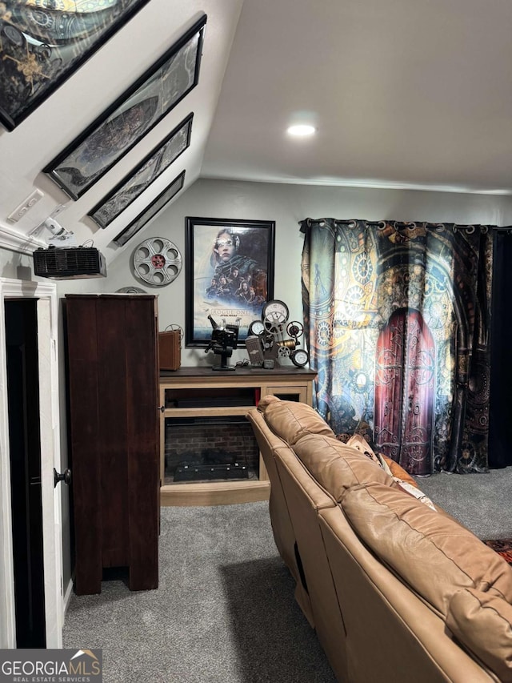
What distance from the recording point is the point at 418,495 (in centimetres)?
241

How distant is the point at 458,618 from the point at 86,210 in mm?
1917

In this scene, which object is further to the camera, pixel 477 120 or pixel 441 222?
pixel 441 222

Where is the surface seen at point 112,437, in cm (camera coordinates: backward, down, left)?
(-237, 51, 77)

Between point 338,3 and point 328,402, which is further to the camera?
point 328,402

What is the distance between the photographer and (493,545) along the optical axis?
2.33 m

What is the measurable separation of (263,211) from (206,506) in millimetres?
2510

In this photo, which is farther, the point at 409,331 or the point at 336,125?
the point at 409,331

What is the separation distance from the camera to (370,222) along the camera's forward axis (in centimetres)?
396

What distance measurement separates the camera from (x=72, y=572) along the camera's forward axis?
2.43 meters

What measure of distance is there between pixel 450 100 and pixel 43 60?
201 cm

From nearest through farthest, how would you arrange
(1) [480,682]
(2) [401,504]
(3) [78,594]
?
(1) [480,682], (2) [401,504], (3) [78,594]

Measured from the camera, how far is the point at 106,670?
6.14 ft

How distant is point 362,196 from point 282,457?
298 centimetres

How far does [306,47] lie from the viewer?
173 centimetres

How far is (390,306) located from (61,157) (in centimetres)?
333

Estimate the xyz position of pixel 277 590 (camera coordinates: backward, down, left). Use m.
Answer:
(-2.42, 1.36, -0.12)

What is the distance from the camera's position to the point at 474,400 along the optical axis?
4195mm

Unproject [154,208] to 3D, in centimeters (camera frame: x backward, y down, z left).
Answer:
(-313, -94, 72)

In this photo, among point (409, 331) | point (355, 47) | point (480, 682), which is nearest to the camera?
point (480, 682)

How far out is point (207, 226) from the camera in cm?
380

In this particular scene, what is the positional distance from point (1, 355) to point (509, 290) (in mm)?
4403

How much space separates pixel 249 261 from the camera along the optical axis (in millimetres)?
3895
